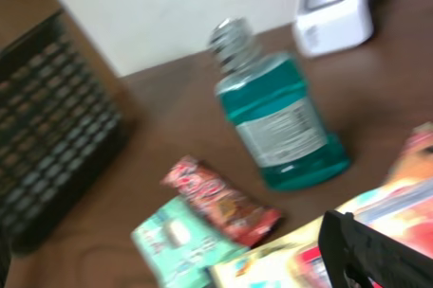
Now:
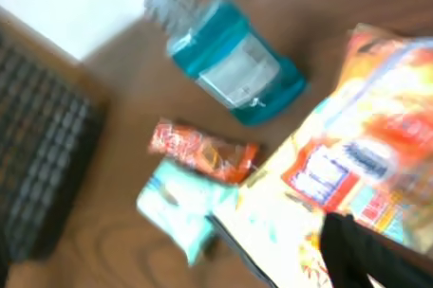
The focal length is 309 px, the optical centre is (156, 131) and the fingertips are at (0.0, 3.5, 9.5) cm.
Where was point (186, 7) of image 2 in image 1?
[251, 54]
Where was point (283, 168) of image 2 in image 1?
[302, 248]
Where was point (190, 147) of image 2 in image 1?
[208, 193]
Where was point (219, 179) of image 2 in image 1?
[229, 236]
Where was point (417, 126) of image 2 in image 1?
out of view
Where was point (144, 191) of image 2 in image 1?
[147, 222]
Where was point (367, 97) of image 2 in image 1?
[426, 203]
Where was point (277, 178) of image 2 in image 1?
[296, 257]
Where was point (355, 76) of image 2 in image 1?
[414, 176]
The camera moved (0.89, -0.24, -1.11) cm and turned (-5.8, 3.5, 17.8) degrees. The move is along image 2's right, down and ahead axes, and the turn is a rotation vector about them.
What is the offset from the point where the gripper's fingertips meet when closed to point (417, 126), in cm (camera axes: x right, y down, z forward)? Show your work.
Same point in image 1: out of view, so can't triangulate
Depth by eye ≈ 16.4 cm
Right of the camera ≈ 14.0 cm
Down from the camera ≈ -0.3 cm
Offset = (right, down, depth) − fingertips = (14.0, -0.3, 16.4) − (0.0, 3.5, 9.5) = (14.0, -3.8, 6.9) cm
Between the fingers? no
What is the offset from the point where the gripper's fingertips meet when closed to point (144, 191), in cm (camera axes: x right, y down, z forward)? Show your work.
Same point in image 1: (147, 222)
Lens distortion: small
Corrected for the turn = (147, 222) rotated by (5.8, -3.5, -17.8) degrees = (152, 191)
Disparity in x = 152 − 144 = 8 px, too small to triangulate
Depth by eye ≈ 35.2 cm
Right of the camera = (x − centre x) × depth / focal length = (144 − 156) × 35.2 / 309 = -1.4 cm
Down from the camera = (y − centre y) × depth / focal length = (191 − 131) × 35.2 / 309 = 6.8 cm
Offset = (right, down, depth) − fingertips = (-1.4, 6.8, 35.2) − (0.0, 3.5, 9.5) = (-1.4, 3.3, 25.7) cm
Between the fingers? no
